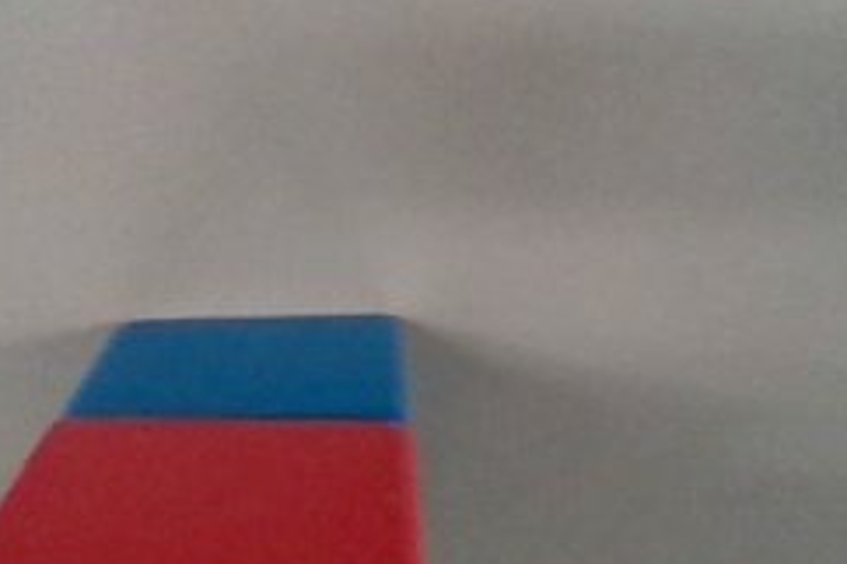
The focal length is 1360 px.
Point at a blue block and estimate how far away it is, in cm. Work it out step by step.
Position in the image: (169, 366)
Opposite edges: (97, 364), (401, 369)
Span in the image = √((401 - 97)² + (369 - 364)²) = 304 px
Real span ≈ 4.6 cm
Depth = focal length · real span / span in the image = 1360 · 4.6 / 304 = 20.6 cm
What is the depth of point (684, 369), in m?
0.227
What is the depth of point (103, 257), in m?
0.227
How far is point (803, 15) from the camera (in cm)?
21.5
